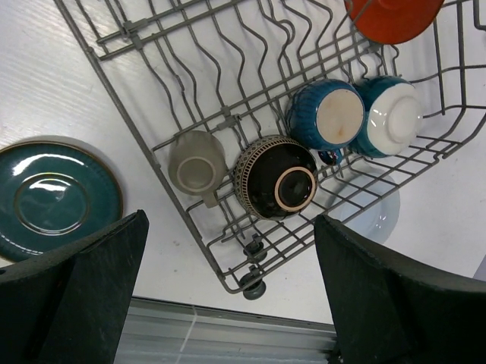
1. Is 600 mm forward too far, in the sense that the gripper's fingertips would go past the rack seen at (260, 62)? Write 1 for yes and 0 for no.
1
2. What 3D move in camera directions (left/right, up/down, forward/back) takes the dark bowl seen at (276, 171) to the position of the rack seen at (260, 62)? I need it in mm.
16 mm left, 131 mm up, 18 mm forward.
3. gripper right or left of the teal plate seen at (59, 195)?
Right.
